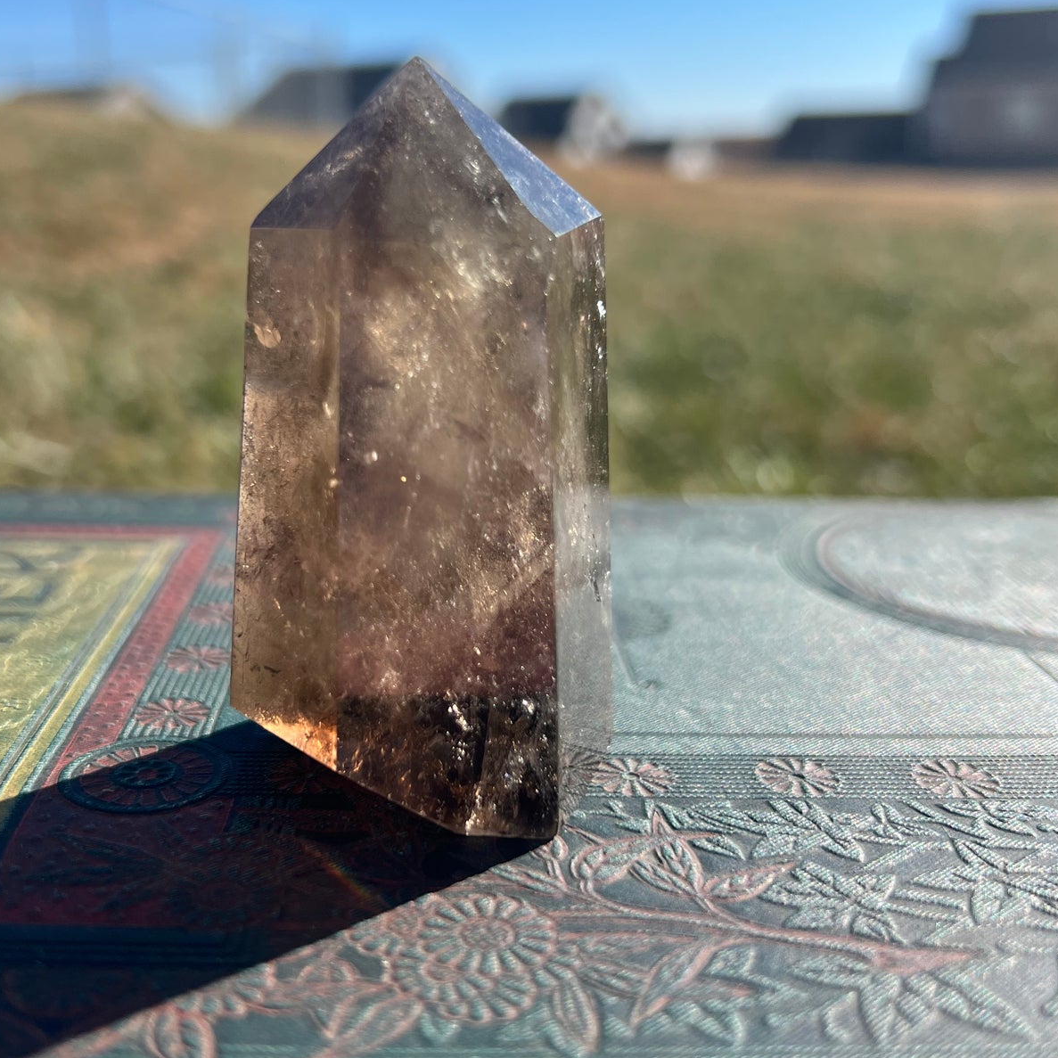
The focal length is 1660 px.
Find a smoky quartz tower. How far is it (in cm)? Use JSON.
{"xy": [425, 466], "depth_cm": 14.6}
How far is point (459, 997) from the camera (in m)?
0.130
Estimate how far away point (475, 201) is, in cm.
14.4
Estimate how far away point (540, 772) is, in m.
0.150
